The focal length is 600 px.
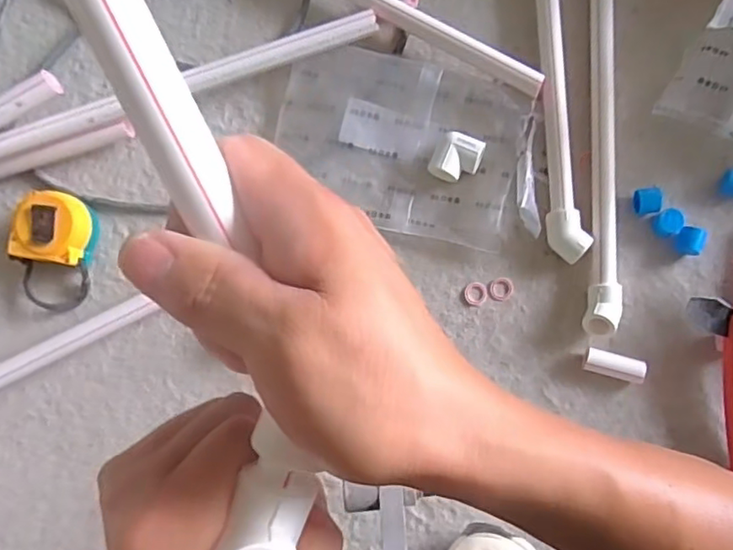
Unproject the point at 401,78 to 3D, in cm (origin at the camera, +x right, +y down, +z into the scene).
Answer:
(3.6, -17.7, 57.0)

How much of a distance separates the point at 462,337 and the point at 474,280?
0.054m

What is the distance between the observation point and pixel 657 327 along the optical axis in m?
0.519

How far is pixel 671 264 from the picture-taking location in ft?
1.718

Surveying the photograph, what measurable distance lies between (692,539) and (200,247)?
197 mm

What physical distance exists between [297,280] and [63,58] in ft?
1.829

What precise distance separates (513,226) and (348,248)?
398 millimetres

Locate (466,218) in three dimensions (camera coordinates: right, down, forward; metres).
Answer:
(0.096, -0.050, 0.555)

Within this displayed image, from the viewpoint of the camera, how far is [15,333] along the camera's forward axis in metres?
0.601

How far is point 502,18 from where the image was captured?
1.906 feet

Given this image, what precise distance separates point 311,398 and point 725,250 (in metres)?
0.499

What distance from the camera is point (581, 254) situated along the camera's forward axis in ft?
1.685

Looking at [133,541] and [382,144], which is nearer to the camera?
[133,541]

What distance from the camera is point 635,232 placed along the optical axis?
526mm

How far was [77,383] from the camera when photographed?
0.588 meters

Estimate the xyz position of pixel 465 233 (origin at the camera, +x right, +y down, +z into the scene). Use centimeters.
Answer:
(9.4, -3.6, 55.0)

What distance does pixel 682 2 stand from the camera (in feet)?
1.810

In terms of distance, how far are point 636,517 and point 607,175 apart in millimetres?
396

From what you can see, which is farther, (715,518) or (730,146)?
(730,146)

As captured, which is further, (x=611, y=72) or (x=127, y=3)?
(x=611, y=72)

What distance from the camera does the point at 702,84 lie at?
512 millimetres
